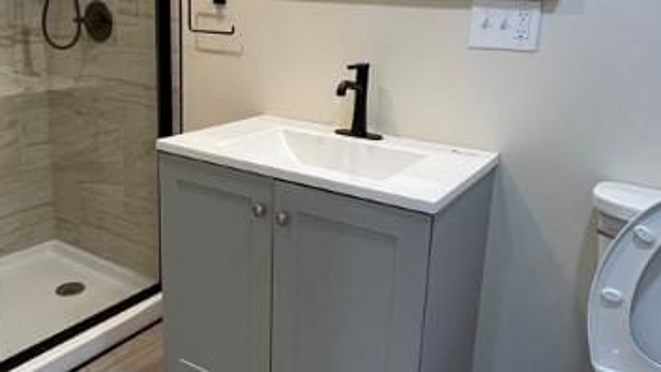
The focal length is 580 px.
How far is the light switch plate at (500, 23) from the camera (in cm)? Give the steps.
Edge pixels: (468, 26), (541, 26)
Physical size ≈ 19.1 cm
Apparent size = 541 − 468 = 73 px
Distance from the camera = focal length × physical size ÷ apparent size = 580 × 19.1 ÷ 73 = 151.8 cm
